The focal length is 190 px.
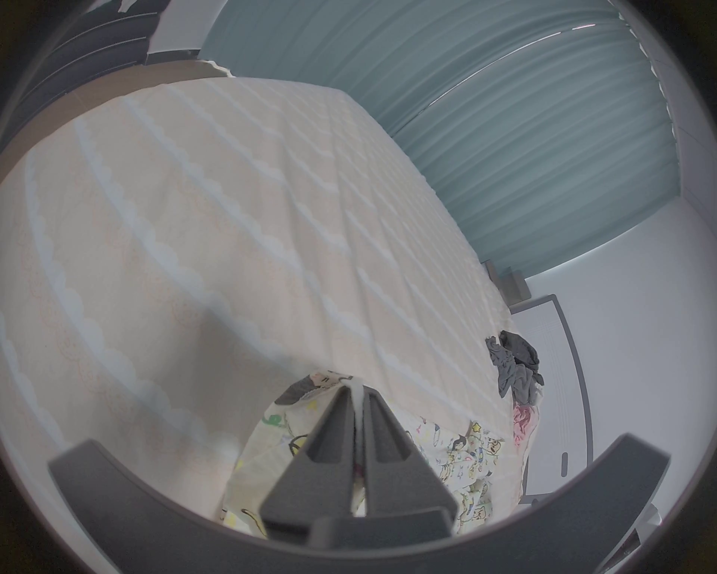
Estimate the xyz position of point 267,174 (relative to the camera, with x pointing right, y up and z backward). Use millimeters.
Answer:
(-108, 135, -199)

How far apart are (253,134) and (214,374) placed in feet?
0.970

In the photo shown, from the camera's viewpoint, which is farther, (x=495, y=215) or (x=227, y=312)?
(x=495, y=215)

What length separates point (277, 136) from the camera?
0.237 m

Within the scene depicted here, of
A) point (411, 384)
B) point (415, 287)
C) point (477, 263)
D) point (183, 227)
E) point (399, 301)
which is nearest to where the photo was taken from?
point (183, 227)

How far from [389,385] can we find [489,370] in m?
0.534

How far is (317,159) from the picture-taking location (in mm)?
284

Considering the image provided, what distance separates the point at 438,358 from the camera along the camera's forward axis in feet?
1.044

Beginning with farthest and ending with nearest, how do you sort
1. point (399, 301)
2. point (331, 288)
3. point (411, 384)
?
1. point (399, 301)
2. point (411, 384)
3. point (331, 288)

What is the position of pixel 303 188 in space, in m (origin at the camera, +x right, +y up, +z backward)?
(-0.072, 0.129, -0.233)

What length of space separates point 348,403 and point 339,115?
69.3cm

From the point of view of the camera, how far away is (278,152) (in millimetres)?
225

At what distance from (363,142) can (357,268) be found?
456 mm

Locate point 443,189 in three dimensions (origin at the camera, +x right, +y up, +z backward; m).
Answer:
(0.588, 0.675, -1.189)

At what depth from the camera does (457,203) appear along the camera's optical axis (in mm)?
1229

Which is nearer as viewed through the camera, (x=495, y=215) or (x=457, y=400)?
(x=457, y=400)

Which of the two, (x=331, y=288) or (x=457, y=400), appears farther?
(x=457, y=400)

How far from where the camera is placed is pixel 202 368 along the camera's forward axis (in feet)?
0.335

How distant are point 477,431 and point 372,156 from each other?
28.27 inches

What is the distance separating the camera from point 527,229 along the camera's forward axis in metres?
1.192

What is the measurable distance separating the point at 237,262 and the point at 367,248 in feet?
0.604

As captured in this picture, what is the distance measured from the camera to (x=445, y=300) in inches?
17.15

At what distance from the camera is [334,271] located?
21.7 cm
